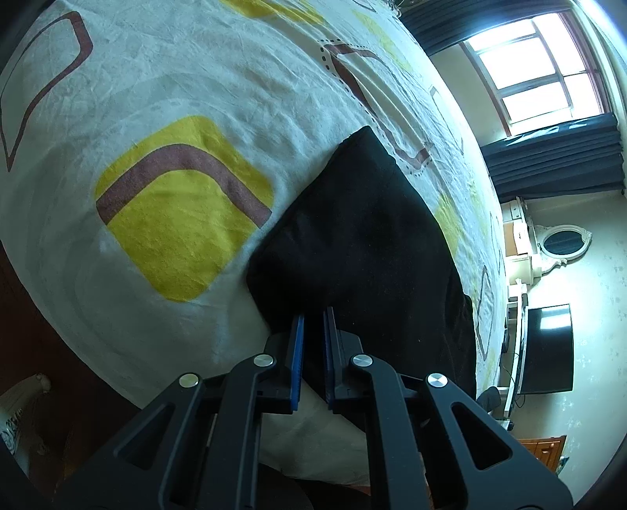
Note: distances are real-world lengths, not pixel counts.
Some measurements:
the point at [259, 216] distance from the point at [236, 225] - 0.6 in
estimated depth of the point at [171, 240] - 3.8 in
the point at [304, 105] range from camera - 6.6 in
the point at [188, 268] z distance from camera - 4.0 in
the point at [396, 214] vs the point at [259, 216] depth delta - 2.1 in
